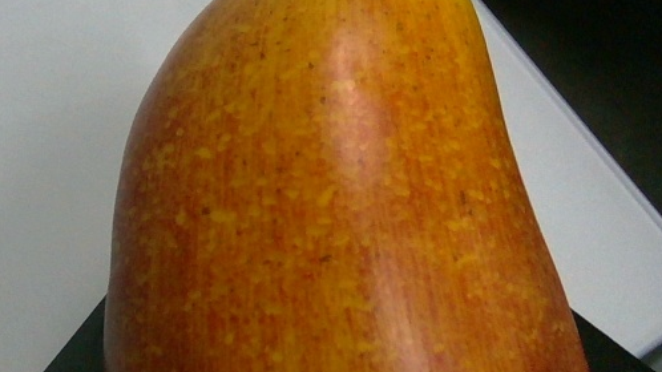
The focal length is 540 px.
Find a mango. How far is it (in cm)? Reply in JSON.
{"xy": [346, 217], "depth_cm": 5.5}
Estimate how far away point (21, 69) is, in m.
0.174
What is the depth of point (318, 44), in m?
0.061
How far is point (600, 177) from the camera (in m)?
0.180
